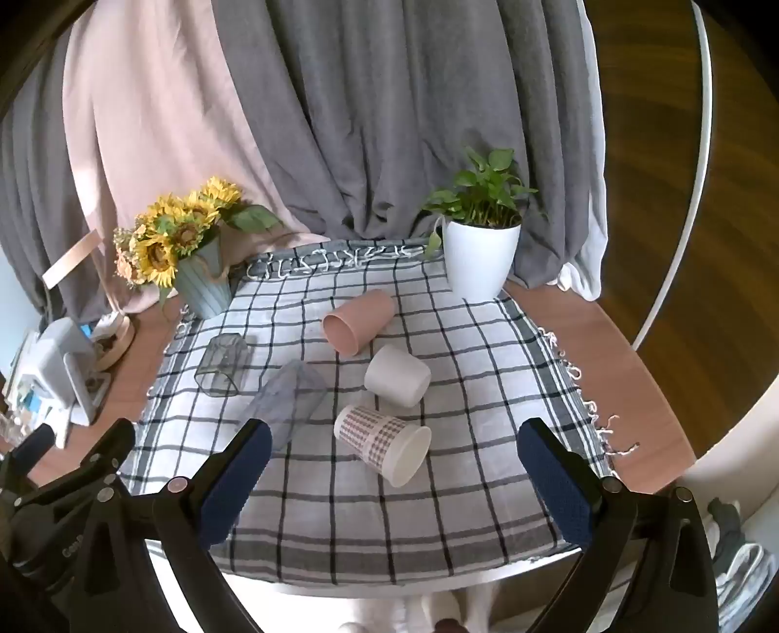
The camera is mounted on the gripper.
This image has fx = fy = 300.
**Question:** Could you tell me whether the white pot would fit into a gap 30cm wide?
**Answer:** yes

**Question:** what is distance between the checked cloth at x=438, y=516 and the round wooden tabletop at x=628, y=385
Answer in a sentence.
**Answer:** It's about 36.9cm.

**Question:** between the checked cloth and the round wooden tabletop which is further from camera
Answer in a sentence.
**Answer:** I think the round wooden tabletop.

